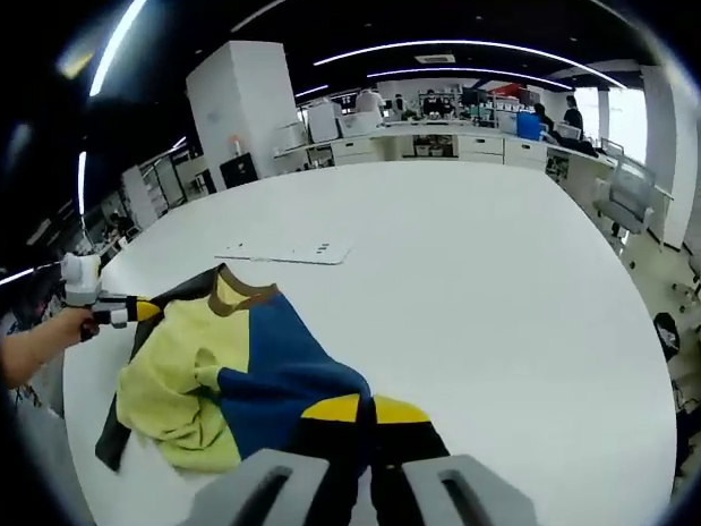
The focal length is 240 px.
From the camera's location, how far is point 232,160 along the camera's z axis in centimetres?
229.7

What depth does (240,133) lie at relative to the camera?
221.2 centimetres

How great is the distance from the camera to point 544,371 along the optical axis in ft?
0.442

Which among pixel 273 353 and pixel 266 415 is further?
pixel 273 353

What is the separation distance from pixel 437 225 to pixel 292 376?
30.0 cm

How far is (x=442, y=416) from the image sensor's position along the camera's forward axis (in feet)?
0.449

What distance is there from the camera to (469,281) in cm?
24.0

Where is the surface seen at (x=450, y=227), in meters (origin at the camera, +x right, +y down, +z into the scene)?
(0.149, -0.056, 0.336)

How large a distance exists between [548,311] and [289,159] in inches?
118.35

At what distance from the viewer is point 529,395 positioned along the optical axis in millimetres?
125

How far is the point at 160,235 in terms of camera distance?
0.821m

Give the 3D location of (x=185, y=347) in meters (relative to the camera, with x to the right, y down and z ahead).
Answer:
(-0.148, 0.071, 0.165)

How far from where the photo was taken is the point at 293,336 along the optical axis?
218mm

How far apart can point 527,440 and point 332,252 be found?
0.319 meters

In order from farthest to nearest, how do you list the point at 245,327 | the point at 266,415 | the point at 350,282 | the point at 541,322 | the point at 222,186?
the point at 222,186
the point at 350,282
the point at 245,327
the point at 541,322
the point at 266,415

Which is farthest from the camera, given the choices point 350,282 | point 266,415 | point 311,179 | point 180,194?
point 180,194

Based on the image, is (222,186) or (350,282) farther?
(222,186)

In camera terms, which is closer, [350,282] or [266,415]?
[266,415]

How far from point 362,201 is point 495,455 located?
0.462m

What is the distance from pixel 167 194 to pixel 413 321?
6.842 metres

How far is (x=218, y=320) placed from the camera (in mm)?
245

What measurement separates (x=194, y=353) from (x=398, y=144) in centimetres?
307.8

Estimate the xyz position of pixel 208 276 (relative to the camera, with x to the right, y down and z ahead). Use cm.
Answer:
(-21.8, 1.6, 32.1)
